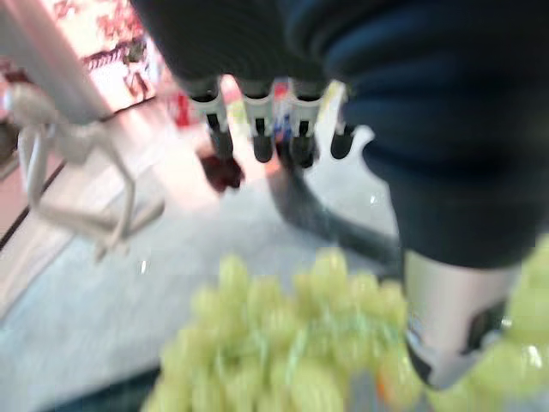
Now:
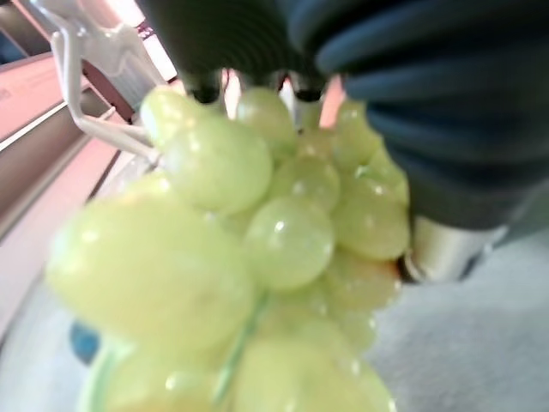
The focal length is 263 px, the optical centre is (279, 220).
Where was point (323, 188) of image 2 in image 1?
[273, 388]
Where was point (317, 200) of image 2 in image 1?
[269, 397]
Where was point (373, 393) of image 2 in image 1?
out of view
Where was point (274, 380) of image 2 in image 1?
out of view
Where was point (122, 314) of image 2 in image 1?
out of view
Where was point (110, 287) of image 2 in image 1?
out of view
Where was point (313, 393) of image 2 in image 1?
out of view
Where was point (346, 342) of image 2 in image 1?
out of view
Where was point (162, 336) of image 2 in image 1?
out of view
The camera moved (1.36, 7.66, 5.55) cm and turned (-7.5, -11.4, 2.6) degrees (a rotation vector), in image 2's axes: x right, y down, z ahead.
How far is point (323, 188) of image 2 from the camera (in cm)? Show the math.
Match in image 1: (273, 388)
Lens distortion: small
Without the rotation = (273, 388) rotated by (7.5, 11.4, -2.6) degrees = (331, 344)
Shift in y = 344 - 188 = 156 px
Pixels from centre = 344 - 220 = 124 px
Depth = (focal length · move down - pixels from centre · move ahead) / shift = (263 · 7.66 - 124 · 5.55) / 156 = (2014.58 - 688.2) / 156 = 1326.38 / 156 = 8.5 cm
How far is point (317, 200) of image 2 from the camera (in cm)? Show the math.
Match in image 1: (269, 397)
Lens distortion: small
Without the rotation = (269, 397) rotated by (7.5, 11.4, -2.6) degrees = (327, 352)
Shift in y = 352 - 200 = 152 px
Pixels from centre = 352 - 220 = 132 px
Depth = (focal length · move down - pixels from centre · move ahead) / shift = (263 · 7.66 - 132 · 5.55) / 152 = (2014.58 - 732.6) / 152 = 1281.98 / 152 = 8.4 cm
